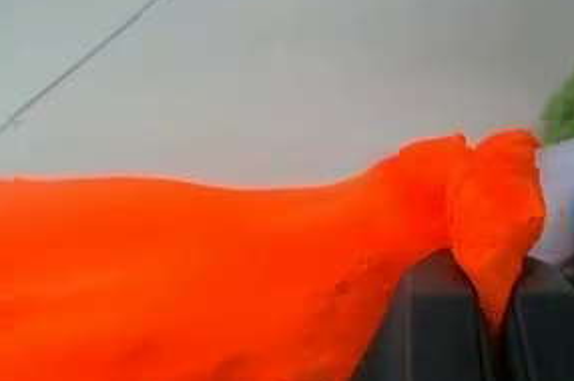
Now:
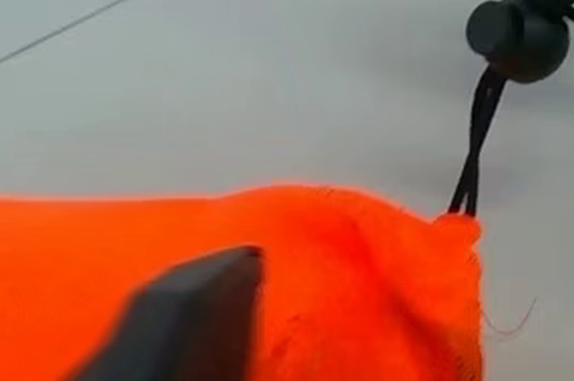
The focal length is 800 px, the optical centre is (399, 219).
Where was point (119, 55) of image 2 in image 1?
[126, 90]
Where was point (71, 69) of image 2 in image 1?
[81, 114]
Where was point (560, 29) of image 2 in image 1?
moved
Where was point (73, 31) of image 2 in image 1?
[78, 68]
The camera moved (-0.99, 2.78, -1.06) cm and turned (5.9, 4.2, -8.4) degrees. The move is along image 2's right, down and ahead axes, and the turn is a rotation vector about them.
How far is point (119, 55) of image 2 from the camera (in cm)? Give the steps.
In image 1: (126, 90)
Lens distortion: small
Without the rotation = (126, 90) rotated by (-5.9, -4.2, 8.4) degrees = (80, 128)
Disparity in y = 128 - 55 = 73 px
Pixels from centre = 128 - 219 = -91 px
Depth = (focal length * move down - pixels from centre * move ahead) / disparity = (800 * 2.78 - (-91) * (-1.06)) / 73 = (2224 - 96.46) / 73 = 2127.54 / 73 = 29.1 cm
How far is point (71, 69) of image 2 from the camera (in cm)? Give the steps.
In image 1: (81, 114)
Lens distortion: small
Without the rotation = (81, 114) rotated by (-5.9, -4.2, 8.4) degrees = (29, 144)
Disparity in y = 144 - 69 = 75 px
Pixels from centre = 144 - 219 = -75 px
Depth = (focal length * move down - pixels from centre * move ahead) / disparity = (800 * 2.78 - (-75) * (-1.06)) / 75 = (2224 - 79.5) / 75 = 2144.5 / 75 = 28.6 cm
